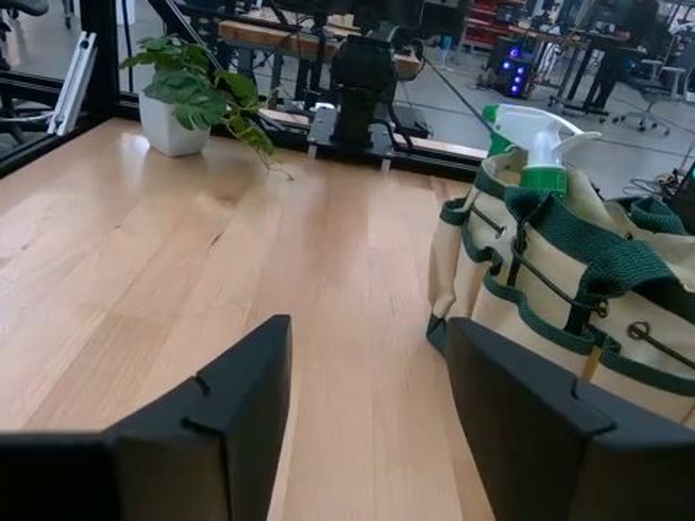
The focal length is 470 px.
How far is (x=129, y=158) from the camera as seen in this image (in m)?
0.54

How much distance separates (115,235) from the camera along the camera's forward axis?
0.40 metres

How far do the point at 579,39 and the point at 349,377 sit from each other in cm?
529.3

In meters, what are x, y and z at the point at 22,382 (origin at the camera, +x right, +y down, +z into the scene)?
(-0.184, 0.069, 0.258)

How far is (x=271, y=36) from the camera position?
66.96 inches

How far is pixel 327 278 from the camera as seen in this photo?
407mm

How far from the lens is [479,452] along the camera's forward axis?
0.290 feet

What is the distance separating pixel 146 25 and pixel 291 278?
1.473ft

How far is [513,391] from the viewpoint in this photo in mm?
75

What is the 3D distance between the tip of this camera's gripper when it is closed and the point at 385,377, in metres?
0.22

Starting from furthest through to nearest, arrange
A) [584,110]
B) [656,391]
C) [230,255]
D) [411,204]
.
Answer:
[584,110]
[411,204]
[230,255]
[656,391]

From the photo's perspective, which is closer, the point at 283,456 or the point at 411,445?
the point at 283,456

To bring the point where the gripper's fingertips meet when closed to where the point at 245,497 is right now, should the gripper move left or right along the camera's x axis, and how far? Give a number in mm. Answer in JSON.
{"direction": "left", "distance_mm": 22}

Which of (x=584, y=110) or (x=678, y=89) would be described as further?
(x=584, y=110)

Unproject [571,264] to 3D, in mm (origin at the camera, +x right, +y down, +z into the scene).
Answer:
(109, 2, 232)

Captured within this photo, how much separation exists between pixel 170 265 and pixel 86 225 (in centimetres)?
9.7

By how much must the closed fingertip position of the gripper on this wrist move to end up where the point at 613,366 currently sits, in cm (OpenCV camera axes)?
(11.7, 3.2, 11.2)

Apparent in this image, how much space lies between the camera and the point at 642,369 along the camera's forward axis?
0.21 metres

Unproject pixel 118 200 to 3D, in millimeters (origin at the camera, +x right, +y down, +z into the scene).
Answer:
(-227, -59, 454)

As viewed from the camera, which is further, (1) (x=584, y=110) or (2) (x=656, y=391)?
(1) (x=584, y=110)

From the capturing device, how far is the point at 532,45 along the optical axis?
15.349 ft

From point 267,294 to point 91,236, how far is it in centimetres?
16.3

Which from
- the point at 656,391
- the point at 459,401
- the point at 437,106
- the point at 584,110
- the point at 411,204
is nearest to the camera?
the point at 459,401

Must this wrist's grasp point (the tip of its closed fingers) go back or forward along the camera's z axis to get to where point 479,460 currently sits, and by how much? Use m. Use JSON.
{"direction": "back", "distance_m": 0.021}

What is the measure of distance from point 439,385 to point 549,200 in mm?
145

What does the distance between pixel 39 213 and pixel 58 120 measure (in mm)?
228

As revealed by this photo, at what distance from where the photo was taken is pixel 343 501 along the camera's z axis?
0.24 m
